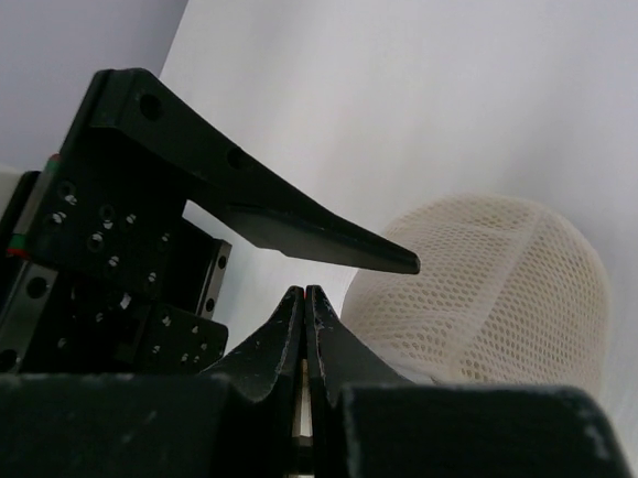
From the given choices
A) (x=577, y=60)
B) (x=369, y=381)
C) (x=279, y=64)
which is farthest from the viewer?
(x=279, y=64)

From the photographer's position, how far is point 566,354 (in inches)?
10.58

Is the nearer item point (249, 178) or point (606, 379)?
point (249, 178)

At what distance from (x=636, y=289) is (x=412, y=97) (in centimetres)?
25.6

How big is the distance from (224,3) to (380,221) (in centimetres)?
47.0

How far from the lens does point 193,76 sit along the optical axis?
0.665m

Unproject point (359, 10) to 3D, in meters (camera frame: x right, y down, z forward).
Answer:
(0.047, -0.267, 0.500)

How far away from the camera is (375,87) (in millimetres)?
463

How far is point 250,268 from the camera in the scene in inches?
20.09

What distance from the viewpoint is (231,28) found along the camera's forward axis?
636mm

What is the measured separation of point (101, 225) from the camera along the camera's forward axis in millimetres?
131

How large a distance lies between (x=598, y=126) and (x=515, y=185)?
0.074 metres

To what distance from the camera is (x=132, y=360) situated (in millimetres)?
149

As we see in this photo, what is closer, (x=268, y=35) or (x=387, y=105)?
(x=387, y=105)

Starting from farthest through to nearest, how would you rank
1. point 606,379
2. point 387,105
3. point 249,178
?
point 387,105
point 606,379
point 249,178

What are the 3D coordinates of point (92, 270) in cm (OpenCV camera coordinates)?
(-6.8, 0.9, 12.9)

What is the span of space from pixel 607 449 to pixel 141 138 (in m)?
0.126

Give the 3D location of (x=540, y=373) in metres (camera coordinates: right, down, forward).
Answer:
(0.128, 0.078, 0.250)

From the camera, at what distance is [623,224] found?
31.1 centimetres

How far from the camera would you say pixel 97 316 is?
14.1 centimetres

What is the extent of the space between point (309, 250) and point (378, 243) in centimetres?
3.1

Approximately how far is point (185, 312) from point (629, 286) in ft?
0.986

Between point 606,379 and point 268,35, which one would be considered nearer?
point 606,379
